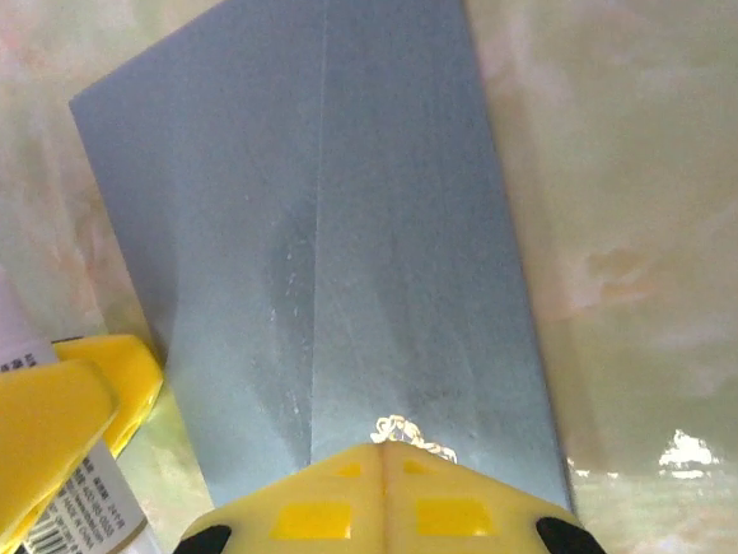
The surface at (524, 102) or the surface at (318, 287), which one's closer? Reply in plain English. Depth-wise, of the surface at (318, 287) and the surface at (524, 102), the nearer is the surface at (524, 102).
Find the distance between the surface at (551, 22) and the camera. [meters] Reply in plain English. From the lens, the surface at (551, 22) is about 0.074 m away.
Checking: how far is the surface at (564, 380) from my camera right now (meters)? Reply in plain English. The image puts the surface at (564, 380) at a depth of 0.089 m.
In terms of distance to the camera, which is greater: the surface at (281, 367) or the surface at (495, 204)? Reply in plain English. Of the surface at (281, 367) and the surface at (495, 204), the one farther from the camera is the surface at (281, 367).
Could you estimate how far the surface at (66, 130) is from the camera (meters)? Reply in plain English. The camera is separated from the surface at (66, 130) by 0.141 m.
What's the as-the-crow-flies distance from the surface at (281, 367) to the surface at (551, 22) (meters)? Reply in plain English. The distance separating the surface at (281, 367) and the surface at (551, 22) is roughly 0.092 m.
